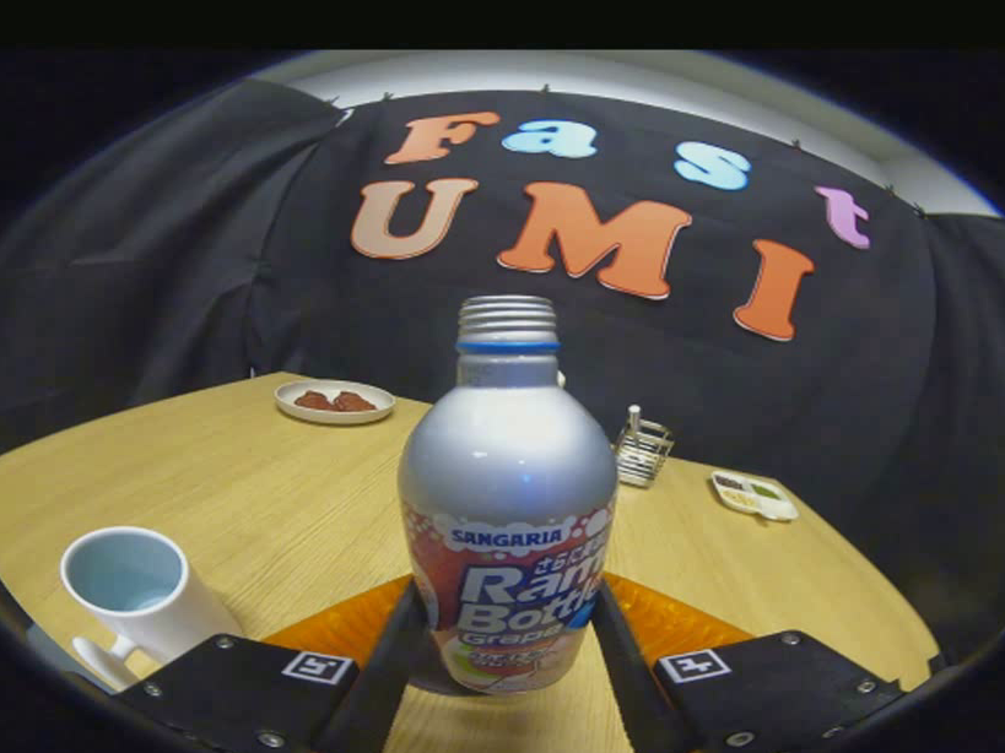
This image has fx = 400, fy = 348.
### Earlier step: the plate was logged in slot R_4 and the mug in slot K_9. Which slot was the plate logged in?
The plate was logged in slot R_4.

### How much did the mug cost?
Can't tell from the photo.

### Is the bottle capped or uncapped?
The bottle is uncapped, with its threaded neck showing.

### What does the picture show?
A gripper is around a silver and red bottle at a wooden table with a white mug, a plate of brown food and a few small items, in front of a black curtain with colourful letters.

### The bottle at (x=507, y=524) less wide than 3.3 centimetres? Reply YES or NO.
NO

